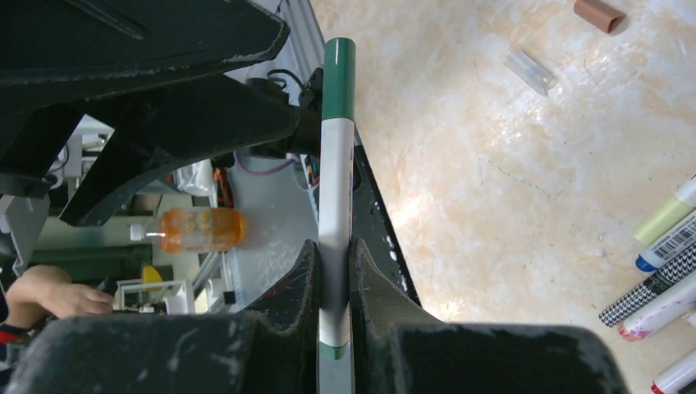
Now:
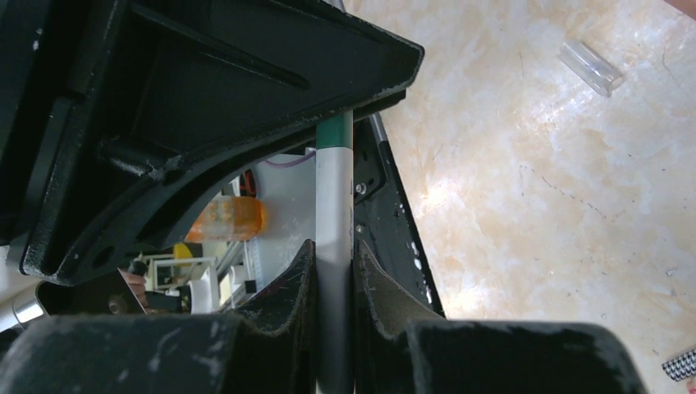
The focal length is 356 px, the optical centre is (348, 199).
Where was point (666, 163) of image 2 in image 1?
[592, 147]
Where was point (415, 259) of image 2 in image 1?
[391, 252]
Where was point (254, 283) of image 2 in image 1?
[232, 294]
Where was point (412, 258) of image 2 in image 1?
[388, 250]
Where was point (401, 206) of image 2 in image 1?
[376, 204]
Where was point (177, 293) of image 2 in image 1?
[152, 309]
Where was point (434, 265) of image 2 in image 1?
[408, 255]
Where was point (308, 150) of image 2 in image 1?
[287, 156]
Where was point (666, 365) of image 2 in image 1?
[601, 315]
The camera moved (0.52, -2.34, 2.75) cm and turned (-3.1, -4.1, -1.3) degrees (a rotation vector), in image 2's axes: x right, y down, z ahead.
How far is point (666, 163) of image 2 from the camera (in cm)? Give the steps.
Match in image 1: (592, 147)
Lens distortion: small
With the camera's turn undone = (592, 147) rotated by (3.1, 4.1, 1.3) degrees = (635, 130)
Parallax in y = 130 - 163 = -33 px
Pixels from centre = 130 - 199 = -69 px
Depth = (focal length × move down - pixels from centre × move ahead) / parallax = (356 × (-2.34) - (-69) × 2.75) / (-33) = (-833.04 - (-189.75)) / (-33) = -643.29 / (-33) = 19.5 cm
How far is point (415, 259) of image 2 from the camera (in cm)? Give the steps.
Match in image 1: (391, 252)
Lens distortion: small
With the camera's turn undone = (391, 252) rotated by (3.1, 4.1, 1.3) degrees = (416, 234)
Parallax in y = 234 - 259 = -25 px
Pixels from centre = 234 - 199 = 35 px
Depth = (focal length × move down - pixels from centre × move ahead) / parallax = (356 × (-2.34) - 35 × 2.75) / (-25) = (-833.04 - 96.25) / (-25) = -929.29 / (-25) = 37.2 cm
